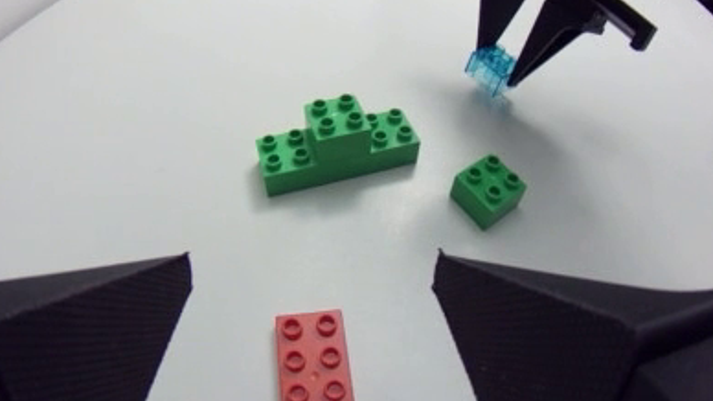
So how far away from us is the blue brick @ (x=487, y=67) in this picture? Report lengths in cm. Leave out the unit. 27.9
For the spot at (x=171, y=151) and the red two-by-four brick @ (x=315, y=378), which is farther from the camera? spot at (x=171, y=151)
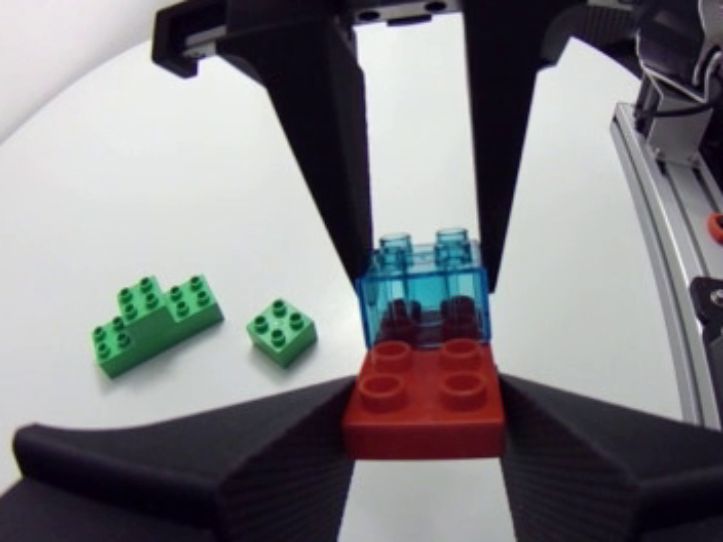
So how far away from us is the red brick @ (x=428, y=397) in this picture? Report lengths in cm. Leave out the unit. 9.3
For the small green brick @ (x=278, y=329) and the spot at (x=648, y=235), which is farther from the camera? spot at (x=648, y=235)
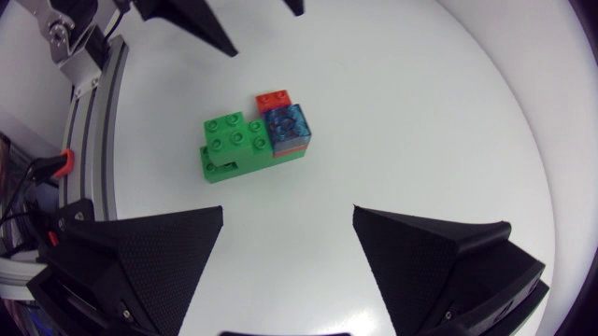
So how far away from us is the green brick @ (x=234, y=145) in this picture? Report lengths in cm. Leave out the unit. 14.8
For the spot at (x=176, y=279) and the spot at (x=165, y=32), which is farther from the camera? spot at (x=165, y=32)
